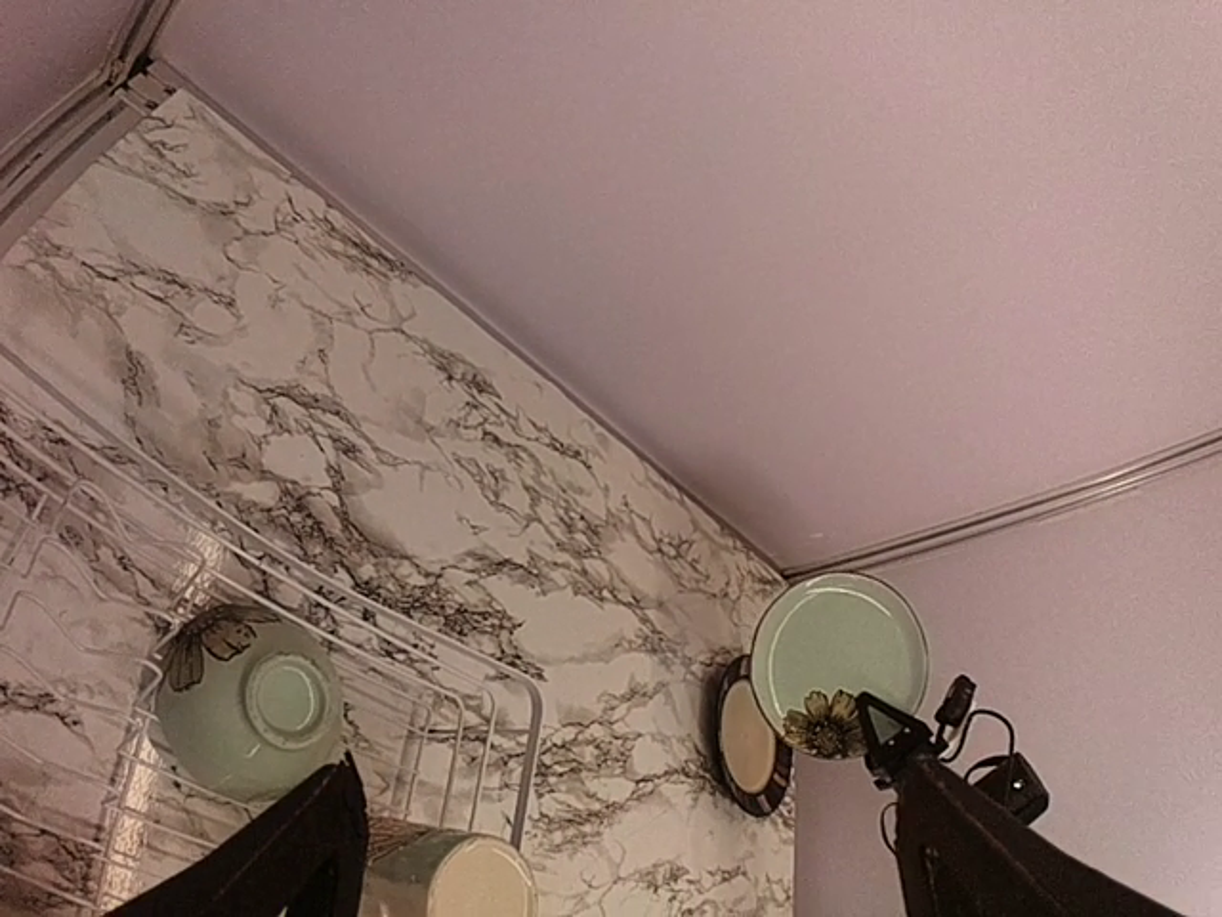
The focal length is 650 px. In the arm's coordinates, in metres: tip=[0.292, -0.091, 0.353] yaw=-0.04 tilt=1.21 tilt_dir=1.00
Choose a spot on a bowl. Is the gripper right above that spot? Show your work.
Bowl: pixel (249, 705)
Where the gripper would land: (146, 746)
Gap right in the picture ≈ 0.033 m
Gap up in the picture ≈ 0.032 m
Picture right, in the arm's axes = (cos(yaw), sin(yaw)) = (cos(-0.04), sin(-0.04)) = (0.999, -0.040)
Picture up, in the arm's axes = (-sin(yaw), cos(yaw)) = (0.040, 0.999)
Move = gap right × picture right + gap up × picture up = 0.033 × (0.999, -0.040) + 0.032 × (0.040, 0.999) = (0.034, 0.031) m
New position = tip + move = (0.292, -0.091) + (0.034, 0.031) = (0.326, -0.060) m
Length of the move = √(0.034² + 0.031²) = 0.046 m
Lined up (within 0.02 m)? 0.046 ≥ 0.02, so no
